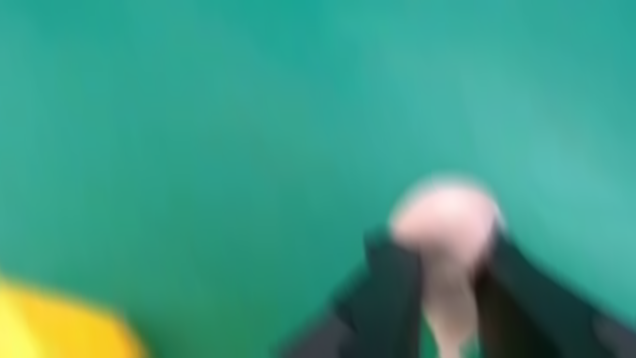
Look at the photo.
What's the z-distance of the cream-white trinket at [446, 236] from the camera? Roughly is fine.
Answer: 96 mm
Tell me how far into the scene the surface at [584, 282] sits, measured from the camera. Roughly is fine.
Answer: 151 mm
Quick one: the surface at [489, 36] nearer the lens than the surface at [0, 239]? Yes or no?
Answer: yes
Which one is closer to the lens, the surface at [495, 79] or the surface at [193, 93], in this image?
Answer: the surface at [495, 79]
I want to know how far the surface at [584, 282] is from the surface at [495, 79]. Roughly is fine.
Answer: 65 mm
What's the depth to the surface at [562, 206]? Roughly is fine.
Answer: 155 mm
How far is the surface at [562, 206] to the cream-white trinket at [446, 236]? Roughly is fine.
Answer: 76 mm
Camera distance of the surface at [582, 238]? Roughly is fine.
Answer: 152 mm
